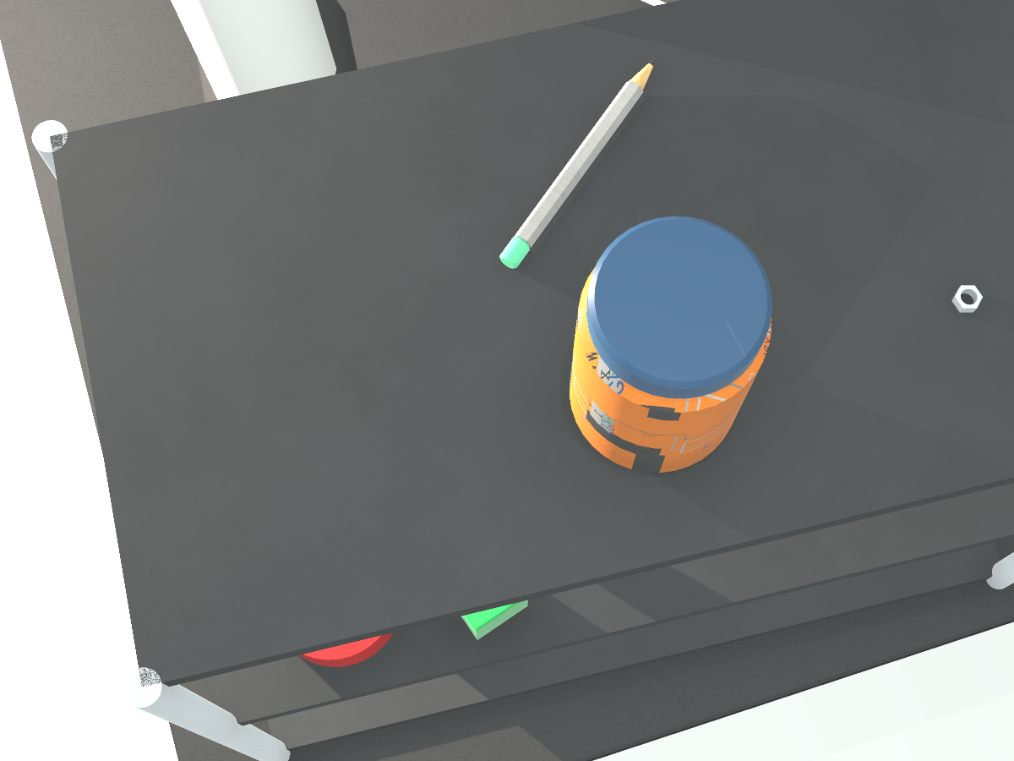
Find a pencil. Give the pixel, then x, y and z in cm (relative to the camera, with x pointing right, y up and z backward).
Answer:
(575,169), at (2.8, 8.6, -63.0)

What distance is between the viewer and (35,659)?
159.2 centimetres

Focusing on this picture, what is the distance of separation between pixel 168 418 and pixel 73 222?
95 mm

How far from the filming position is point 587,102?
64.8 centimetres

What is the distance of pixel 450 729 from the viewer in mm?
911

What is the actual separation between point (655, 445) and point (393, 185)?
16.6 centimetres

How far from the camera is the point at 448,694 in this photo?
0.904 metres

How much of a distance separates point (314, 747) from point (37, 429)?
87.0cm

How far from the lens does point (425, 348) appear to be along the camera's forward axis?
615mm

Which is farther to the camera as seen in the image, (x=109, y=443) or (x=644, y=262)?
(x=109, y=443)

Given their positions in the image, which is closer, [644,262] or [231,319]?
[644,262]

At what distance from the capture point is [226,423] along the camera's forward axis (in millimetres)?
606

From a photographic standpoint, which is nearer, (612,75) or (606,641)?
(612,75)

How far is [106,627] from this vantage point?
5.253 ft

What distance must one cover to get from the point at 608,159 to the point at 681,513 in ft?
0.500

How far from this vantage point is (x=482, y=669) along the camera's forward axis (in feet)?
2.982

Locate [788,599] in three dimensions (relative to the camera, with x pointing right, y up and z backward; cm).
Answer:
(16.8, -13.1, -92.1)

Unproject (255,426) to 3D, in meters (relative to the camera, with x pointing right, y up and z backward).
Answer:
(-0.099, -0.018, -0.606)
